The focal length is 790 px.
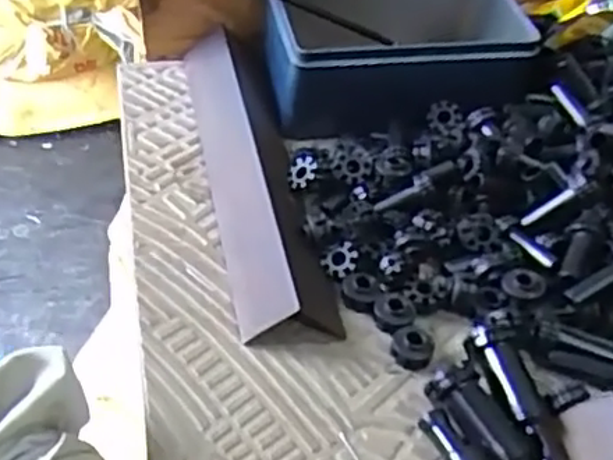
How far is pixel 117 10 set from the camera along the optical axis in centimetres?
165.6

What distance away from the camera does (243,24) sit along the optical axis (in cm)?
54.3

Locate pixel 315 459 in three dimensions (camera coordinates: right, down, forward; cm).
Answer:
(0.2, 9.7, 34.2)

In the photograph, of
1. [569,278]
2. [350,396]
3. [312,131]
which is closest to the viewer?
[350,396]

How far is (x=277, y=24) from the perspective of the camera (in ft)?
1.582

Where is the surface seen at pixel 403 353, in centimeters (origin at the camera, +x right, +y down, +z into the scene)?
(4.2, 5.7, 37.8)

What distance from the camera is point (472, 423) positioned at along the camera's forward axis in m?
0.351

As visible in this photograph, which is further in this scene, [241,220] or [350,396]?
[241,220]

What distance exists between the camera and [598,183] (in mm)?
428

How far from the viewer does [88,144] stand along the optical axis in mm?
1779

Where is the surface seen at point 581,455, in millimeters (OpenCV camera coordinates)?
(110, 93, 353)

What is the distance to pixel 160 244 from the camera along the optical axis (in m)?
0.418

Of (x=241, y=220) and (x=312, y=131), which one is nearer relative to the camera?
(x=241, y=220)

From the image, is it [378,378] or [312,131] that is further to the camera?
[312,131]

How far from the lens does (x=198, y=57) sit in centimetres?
52.9

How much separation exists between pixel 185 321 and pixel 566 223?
0.645 ft

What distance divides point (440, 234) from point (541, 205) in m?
0.052

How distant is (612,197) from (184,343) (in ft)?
0.737

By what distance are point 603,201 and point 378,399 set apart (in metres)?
0.156

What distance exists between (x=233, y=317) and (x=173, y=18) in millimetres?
243

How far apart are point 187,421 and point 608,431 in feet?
0.565

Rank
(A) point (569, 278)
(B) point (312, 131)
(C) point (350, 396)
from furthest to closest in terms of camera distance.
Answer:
(B) point (312, 131)
(A) point (569, 278)
(C) point (350, 396)

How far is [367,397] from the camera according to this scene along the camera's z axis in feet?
1.205
